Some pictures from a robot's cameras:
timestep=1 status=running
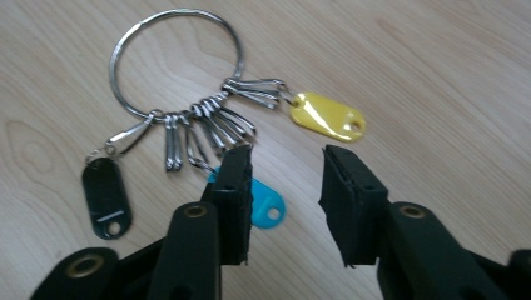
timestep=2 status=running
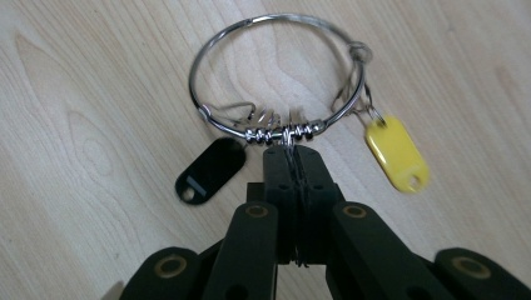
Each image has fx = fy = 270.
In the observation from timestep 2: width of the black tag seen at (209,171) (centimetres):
2.2
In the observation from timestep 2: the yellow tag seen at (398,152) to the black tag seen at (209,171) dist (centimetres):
10.8
